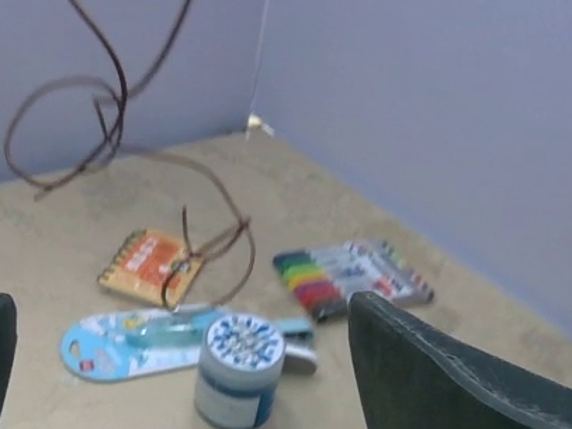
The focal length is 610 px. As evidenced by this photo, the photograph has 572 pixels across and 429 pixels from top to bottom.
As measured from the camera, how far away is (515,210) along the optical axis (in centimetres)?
67.4

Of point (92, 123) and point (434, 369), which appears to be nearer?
point (434, 369)

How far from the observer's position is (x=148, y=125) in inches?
34.38

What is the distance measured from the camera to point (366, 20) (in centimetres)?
77.1

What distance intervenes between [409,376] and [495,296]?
0.611m

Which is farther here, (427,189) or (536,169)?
(427,189)

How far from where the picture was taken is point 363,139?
2.674 ft

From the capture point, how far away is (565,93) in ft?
1.997

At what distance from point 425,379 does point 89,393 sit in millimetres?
429

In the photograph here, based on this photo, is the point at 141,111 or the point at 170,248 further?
the point at 141,111

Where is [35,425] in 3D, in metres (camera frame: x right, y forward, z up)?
(-0.192, 0.440, -0.163)

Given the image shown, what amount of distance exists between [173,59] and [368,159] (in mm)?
300

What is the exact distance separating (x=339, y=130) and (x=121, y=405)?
1.640 feet

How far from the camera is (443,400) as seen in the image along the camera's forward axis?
98 mm

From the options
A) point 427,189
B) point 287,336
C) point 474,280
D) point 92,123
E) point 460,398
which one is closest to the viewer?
point 460,398

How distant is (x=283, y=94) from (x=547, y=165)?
15.82 inches

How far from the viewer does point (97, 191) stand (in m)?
0.727

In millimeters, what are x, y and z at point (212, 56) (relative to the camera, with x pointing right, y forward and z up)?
(-108, 889, 228)

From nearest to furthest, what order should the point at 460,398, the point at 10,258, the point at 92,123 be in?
the point at 460,398
the point at 10,258
the point at 92,123

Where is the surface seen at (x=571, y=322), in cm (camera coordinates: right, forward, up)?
(28.0, 65.5, -10.9)

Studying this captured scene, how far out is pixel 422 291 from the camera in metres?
0.650

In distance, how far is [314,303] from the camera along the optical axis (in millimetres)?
604

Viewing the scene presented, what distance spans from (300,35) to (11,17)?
383 mm
